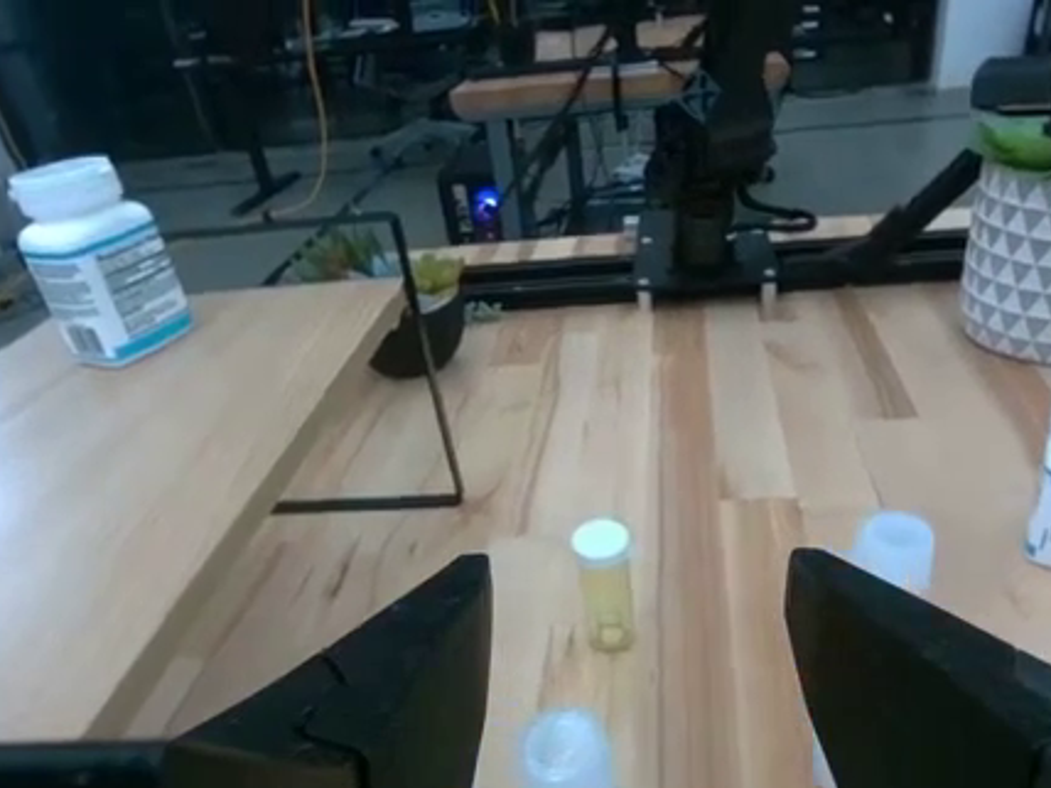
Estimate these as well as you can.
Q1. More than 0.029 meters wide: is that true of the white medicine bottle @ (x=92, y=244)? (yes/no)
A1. yes

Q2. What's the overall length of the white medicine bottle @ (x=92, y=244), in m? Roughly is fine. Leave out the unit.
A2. 0.09

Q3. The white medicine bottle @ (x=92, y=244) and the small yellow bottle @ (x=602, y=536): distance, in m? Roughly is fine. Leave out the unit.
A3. 0.25

